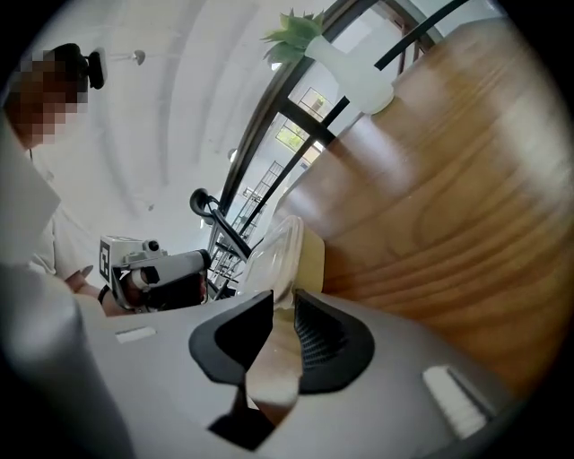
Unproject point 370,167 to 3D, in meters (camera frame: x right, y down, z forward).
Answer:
(0.126, -0.085, 0.167)

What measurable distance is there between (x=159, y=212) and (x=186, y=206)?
113.7 centimetres

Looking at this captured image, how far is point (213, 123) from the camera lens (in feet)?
12.54

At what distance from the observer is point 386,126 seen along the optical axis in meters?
0.17

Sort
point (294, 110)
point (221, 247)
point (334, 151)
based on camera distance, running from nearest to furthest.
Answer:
1. point (334, 151)
2. point (294, 110)
3. point (221, 247)

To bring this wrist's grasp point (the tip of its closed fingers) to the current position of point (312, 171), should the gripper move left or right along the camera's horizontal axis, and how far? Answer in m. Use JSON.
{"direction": "right", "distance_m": 0.098}

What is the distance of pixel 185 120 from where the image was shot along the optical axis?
9.123 ft

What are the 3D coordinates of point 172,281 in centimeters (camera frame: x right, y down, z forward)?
(-11.6, 5.8, 11.3)

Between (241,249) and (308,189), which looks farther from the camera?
(241,249)

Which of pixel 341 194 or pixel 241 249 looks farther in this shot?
pixel 241 249

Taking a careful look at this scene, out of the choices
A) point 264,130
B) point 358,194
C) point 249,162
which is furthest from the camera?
point 249,162

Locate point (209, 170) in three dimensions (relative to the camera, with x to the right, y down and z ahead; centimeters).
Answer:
(-316.7, -236.9, 516.4)

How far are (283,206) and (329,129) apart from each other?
13.34 inches

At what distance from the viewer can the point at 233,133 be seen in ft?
16.64

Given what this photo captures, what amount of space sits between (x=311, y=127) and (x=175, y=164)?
525.6cm

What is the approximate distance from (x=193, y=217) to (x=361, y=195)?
6.37 m

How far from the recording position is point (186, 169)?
14.142ft

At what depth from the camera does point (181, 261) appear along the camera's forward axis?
0.12m

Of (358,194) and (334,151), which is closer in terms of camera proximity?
(358,194)

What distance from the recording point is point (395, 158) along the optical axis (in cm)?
12.9

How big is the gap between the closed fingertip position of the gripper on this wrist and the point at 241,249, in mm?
582

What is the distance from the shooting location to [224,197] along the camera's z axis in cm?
82.6

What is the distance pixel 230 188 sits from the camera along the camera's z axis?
0.76m

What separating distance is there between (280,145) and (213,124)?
3.56m

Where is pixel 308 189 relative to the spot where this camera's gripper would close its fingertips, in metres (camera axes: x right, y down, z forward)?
(0.074, -0.153, 0.255)

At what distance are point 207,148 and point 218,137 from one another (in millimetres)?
622

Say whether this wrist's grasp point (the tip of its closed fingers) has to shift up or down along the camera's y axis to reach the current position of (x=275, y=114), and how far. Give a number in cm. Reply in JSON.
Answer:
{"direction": "up", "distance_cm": 48.0}
